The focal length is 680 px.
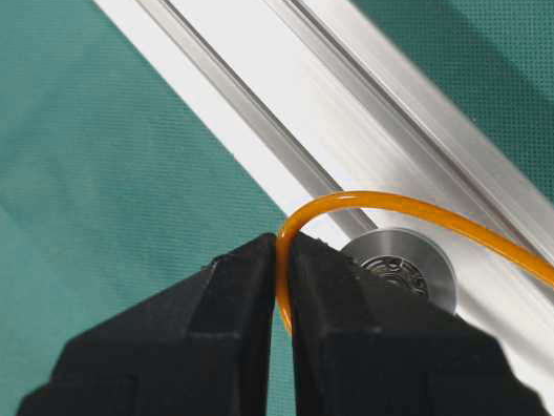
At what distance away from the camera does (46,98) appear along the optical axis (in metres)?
0.269

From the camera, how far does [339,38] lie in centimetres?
21.1

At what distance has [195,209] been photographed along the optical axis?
0.250 metres

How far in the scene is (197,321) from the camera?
0.090 meters

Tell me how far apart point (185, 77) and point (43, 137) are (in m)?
0.079

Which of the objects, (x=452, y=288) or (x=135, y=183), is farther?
(x=135, y=183)

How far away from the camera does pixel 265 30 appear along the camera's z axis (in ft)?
0.711

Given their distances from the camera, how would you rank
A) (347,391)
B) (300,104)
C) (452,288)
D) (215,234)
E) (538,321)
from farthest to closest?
(215,234), (300,104), (538,321), (452,288), (347,391)

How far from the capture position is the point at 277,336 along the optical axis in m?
0.241

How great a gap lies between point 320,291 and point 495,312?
104mm

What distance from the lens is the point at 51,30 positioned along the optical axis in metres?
0.267

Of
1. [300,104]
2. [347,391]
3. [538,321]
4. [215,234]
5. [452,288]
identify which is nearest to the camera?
[347,391]

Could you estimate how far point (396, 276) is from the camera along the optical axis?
0.160 metres

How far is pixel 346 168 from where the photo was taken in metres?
0.207

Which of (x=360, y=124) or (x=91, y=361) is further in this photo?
(x=360, y=124)

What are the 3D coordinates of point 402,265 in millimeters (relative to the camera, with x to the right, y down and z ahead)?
(29, 13, 160)

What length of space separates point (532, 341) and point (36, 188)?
0.628 feet

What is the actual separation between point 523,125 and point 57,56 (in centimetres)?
17.4

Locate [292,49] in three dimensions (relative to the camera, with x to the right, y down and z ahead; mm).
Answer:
(5, -49, 213)

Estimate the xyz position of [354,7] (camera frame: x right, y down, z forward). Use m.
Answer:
(0.024, -0.062, 0.211)

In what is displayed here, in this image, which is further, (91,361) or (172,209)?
(172,209)

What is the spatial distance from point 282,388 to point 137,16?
5.48 inches
